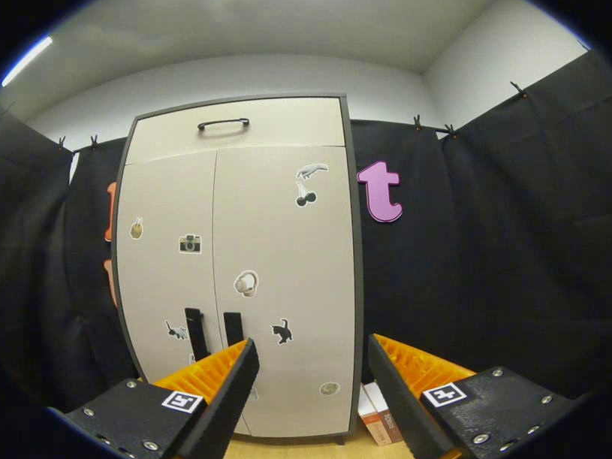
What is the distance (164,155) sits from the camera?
0.434 m

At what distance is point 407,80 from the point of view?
6.306ft

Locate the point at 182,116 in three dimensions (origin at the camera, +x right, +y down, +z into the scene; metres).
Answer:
(-0.294, -0.301, 0.455)

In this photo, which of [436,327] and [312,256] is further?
[436,327]

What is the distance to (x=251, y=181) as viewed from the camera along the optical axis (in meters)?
0.420

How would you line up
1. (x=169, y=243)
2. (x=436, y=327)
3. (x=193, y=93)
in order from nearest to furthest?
(x=169, y=243)
(x=436, y=327)
(x=193, y=93)

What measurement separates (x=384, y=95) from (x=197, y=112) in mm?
2018

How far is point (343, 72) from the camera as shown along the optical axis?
1856 millimetres

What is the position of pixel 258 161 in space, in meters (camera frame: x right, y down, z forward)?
(-0.089, -0.146, 0.431)

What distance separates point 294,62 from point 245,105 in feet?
6.627

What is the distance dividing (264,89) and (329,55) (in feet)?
3.319

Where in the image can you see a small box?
[373,418]

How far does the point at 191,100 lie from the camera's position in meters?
1.575

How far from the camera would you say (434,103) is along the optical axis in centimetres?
190.6

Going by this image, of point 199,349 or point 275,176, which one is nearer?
point 199,349

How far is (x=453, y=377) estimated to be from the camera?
7.6 cm

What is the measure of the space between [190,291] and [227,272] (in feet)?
0.280

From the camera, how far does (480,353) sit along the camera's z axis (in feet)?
2.446
